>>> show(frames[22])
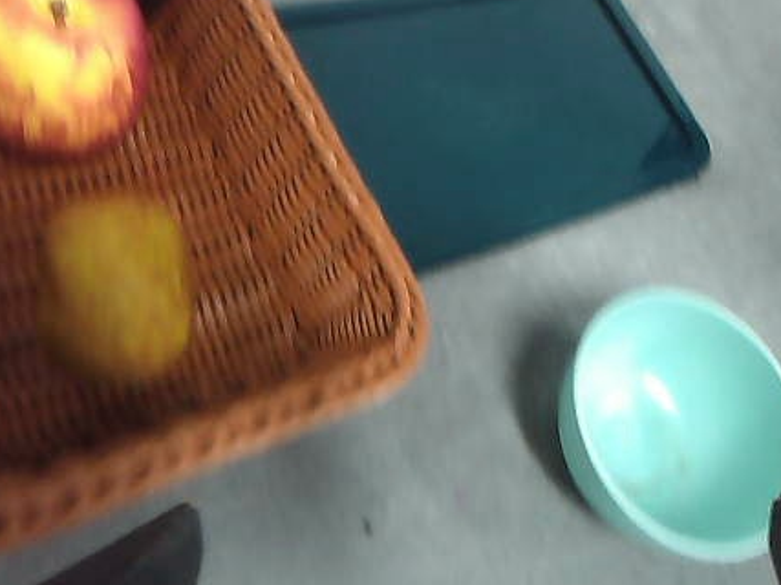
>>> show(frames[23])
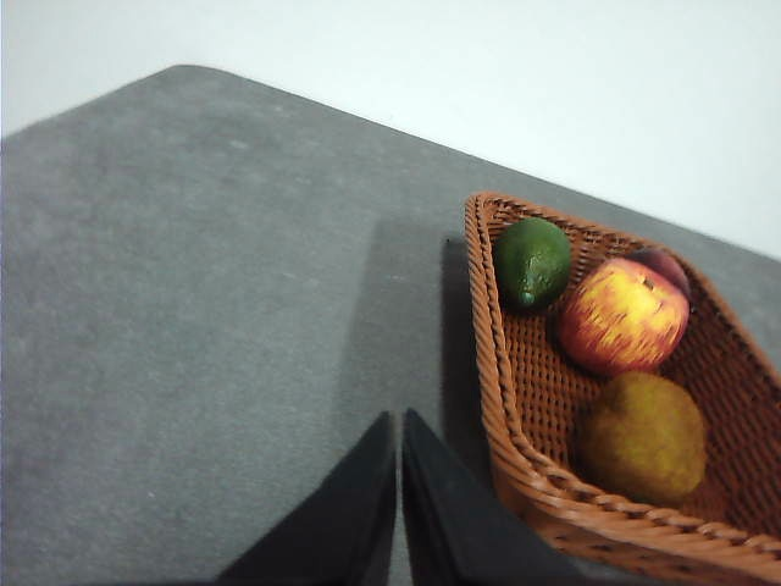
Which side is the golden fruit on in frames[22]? left
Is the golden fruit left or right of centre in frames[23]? right
